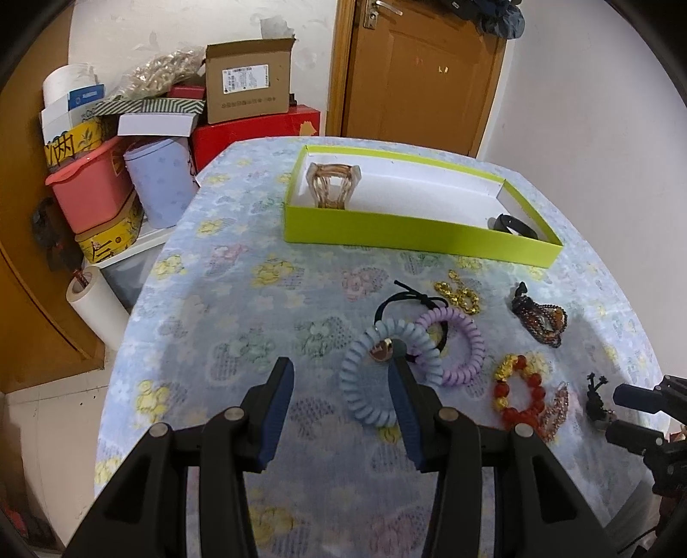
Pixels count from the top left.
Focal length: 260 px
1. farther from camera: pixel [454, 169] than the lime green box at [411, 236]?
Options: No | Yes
Yes
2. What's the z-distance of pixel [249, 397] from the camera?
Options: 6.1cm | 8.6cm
8.6cm
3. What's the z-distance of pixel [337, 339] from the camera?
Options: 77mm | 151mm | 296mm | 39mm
151mm
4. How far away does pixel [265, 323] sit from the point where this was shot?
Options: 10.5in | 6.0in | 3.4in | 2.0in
6.0in
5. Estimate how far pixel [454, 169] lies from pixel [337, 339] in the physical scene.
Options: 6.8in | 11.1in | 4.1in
11.1in
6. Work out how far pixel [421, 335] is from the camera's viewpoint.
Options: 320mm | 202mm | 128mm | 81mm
128mm
